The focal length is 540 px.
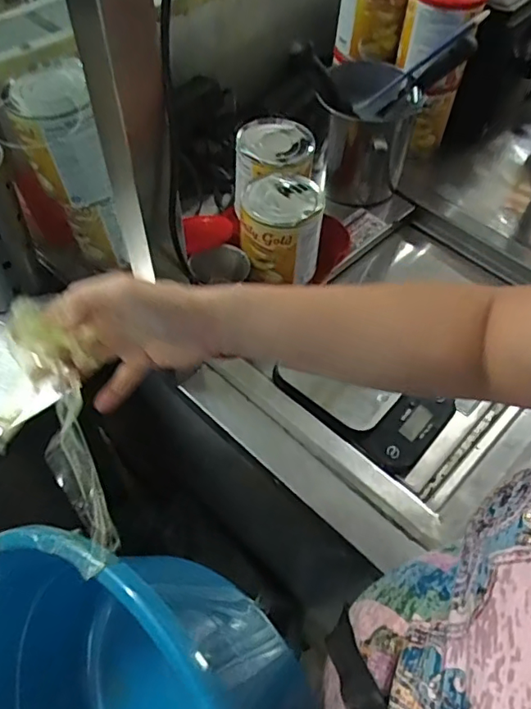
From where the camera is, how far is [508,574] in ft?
0.689

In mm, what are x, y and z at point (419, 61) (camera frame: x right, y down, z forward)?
(207, -390, 765)

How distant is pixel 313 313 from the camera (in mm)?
367

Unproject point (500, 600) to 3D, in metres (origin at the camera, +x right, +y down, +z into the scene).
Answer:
(0.093, 0.098, 0.208)

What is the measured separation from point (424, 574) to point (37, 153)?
531 millimetres

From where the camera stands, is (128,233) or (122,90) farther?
(128,233)

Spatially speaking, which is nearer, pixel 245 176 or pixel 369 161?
pixel 245 176

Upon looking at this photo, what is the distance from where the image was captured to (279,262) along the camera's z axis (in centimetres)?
66.4

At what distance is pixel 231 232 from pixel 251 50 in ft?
1.349

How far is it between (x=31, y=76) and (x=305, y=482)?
0.491m

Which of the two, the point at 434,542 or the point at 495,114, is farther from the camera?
the point at 495,114

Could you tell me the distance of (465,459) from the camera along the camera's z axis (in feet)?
2.011

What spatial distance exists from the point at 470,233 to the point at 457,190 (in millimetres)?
71

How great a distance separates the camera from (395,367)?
372 millimetres

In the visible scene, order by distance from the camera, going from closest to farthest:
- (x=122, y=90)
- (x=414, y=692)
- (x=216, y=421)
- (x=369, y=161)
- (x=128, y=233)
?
(x=414, y=692)
(x=122, y=90)
(x=128, y=233)
(x=216, y=421)
(x=369, y=161)

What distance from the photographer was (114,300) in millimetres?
332

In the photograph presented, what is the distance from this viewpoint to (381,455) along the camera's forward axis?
59.0 centimetres

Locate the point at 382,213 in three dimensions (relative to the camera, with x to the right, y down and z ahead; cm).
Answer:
(17.2, -20.3, 81.9)

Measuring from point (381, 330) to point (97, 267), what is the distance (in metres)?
0.465

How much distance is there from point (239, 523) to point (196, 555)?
9.8 centimetres

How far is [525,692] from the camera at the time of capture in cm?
18.3

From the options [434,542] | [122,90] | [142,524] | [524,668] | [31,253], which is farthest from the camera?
[142,524]

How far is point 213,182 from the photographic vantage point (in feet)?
2.645
